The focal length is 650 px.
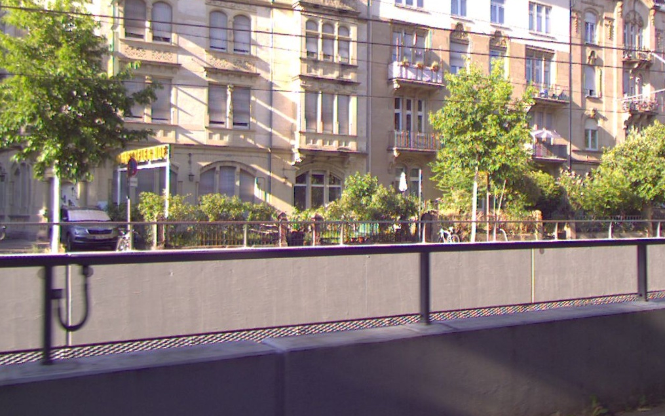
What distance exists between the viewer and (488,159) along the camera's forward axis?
82.5ft

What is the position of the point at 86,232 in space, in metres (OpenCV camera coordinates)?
(-8.84, 0.84, 23.47)

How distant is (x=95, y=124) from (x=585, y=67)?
35676 millimetres

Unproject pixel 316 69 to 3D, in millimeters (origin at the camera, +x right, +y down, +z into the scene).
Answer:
(-786, -6741, 32558)

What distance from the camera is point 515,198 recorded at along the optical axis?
37554mm

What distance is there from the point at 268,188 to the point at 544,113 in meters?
20.5

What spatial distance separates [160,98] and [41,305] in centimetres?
2120

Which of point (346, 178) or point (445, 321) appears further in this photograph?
point (346, 178)

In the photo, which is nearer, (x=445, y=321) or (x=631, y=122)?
(x=445, y=321)

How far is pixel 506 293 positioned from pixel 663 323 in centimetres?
1020

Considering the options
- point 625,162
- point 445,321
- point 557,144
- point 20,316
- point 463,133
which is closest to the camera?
point 20,316

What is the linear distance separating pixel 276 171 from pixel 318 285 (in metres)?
20.6

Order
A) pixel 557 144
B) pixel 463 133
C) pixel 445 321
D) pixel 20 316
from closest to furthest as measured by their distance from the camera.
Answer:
pixel 20 316 → pixel 445 321 → pixel 463 133 → pixel 557 144

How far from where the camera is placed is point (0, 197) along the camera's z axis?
32.9 m

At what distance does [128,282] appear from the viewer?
1052 centimetres

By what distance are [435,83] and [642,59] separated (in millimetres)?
20379

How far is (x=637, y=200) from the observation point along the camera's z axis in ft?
124

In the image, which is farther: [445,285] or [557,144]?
[557,144]

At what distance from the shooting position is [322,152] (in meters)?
33.6

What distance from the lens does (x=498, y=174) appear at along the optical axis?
32831mm

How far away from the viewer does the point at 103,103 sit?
60.5ft

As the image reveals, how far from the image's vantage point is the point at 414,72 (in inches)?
1404

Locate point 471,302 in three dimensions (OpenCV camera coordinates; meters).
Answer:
(3.06, 1.98, 14.15)
